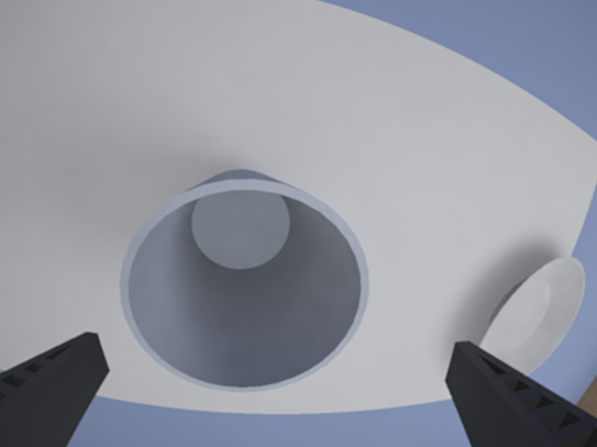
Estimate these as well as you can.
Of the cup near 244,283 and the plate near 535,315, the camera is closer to the cup.
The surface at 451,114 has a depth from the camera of 0.176 metres.
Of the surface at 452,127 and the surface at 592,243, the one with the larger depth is the surface at 592,243.
